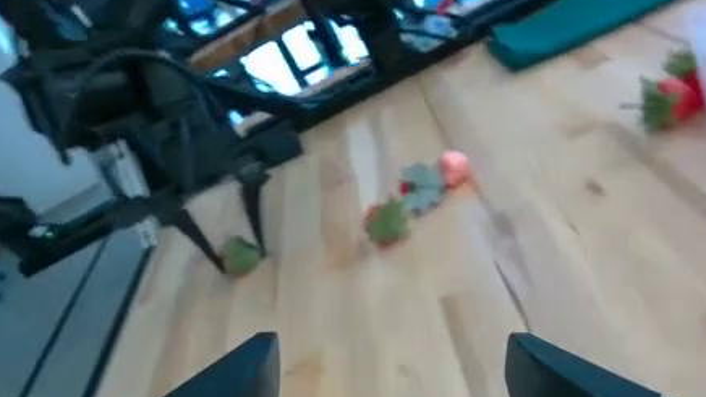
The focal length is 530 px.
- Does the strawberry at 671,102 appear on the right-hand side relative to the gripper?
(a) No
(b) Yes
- (b)
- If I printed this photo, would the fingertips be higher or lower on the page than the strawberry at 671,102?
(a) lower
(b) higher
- (a)
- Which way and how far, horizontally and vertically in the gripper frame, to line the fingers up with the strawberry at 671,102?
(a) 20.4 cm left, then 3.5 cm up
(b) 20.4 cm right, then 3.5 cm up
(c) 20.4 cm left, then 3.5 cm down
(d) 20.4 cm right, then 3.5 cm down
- (b)
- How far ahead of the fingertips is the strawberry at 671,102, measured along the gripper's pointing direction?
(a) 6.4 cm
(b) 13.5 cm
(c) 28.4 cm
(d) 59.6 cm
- (c)
